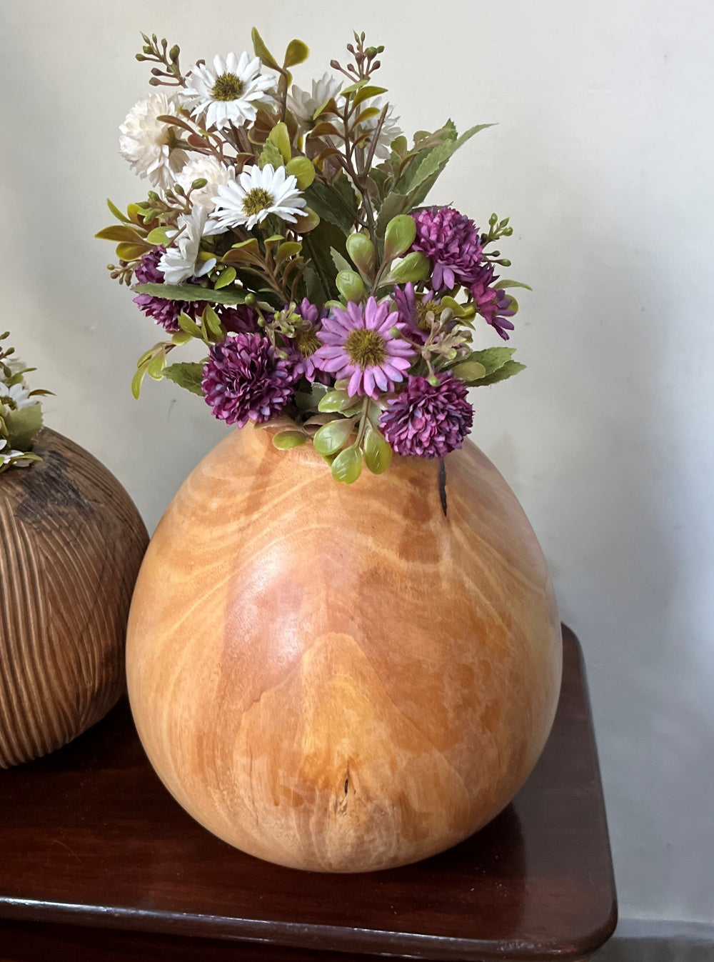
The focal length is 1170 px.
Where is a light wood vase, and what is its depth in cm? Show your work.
Location: (343, 654)
Endpoints: (135, 593), (550, 720)
Apparent size = sqrt((550 - 135)^2 + (720 - 593)^2) = 434 px
Physical size: about 22.5 cm
Depth = focal length * physical size / apparent size = 1170 * 22.5 / 434 = 60.7 cm
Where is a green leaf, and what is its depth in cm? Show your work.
Location: (191, 293)
Endpoints: (132, 288), (245, 297)
Apparent size = sqrt((245 - 132)^2 + (297 - 288)^2) = 113 px
Physical size: about 5.7 cm
Depth = focal length * physical size / apparent size = 1170 * 5.7 / 113 = 59.0 cm
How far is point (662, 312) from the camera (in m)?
0.81
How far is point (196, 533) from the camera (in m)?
0.63
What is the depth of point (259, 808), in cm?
60.7
